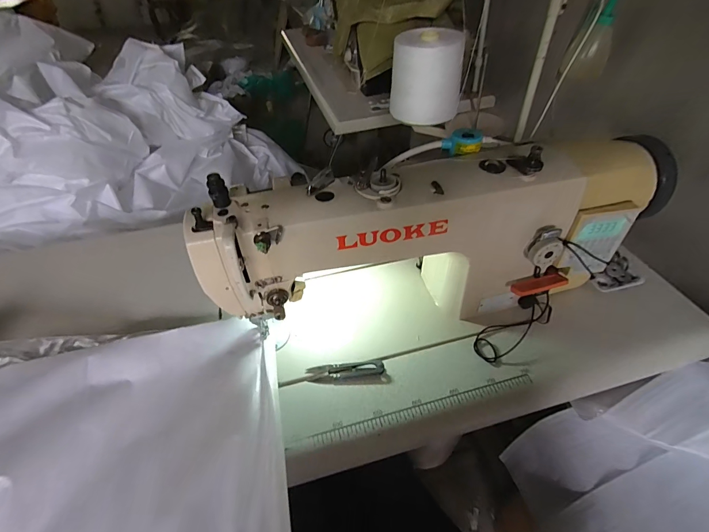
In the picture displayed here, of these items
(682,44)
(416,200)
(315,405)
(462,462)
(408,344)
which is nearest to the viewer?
(416,200)

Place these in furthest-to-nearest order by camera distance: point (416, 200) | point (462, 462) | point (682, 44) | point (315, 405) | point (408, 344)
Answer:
point (462, 462)
point (682, 44)
point (408, 344)
point (315, 405)
point (416, 200)

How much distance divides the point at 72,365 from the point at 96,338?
4.3 centimetres

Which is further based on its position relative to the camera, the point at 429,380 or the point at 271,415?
the point at 429,380

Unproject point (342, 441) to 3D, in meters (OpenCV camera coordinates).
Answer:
(-0.015, 0.208, 0.428)

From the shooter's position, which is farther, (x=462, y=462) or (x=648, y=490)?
(x=462, y=462)

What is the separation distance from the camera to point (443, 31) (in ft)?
2.454

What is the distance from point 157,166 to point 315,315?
2.535 ft

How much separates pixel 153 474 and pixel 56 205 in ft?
2.610

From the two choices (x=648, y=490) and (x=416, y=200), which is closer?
(x=416, y=200)

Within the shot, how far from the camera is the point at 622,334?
0.559 m

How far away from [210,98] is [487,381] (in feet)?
3.998

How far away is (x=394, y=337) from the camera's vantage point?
1.743 ft

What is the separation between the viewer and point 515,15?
44.07 inches

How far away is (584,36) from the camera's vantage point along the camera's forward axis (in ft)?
1.987

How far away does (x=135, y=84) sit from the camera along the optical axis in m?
1.057

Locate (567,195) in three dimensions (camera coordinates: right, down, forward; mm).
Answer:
(253, -84, 430)

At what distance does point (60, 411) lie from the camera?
0.437m

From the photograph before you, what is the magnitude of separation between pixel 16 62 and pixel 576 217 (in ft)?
5.678

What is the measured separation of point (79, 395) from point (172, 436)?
0.466 feet

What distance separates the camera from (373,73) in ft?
3.512

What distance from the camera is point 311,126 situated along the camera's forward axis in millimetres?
2449

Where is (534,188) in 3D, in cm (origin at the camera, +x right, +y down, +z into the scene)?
(20.7, -8.9, 41.6)
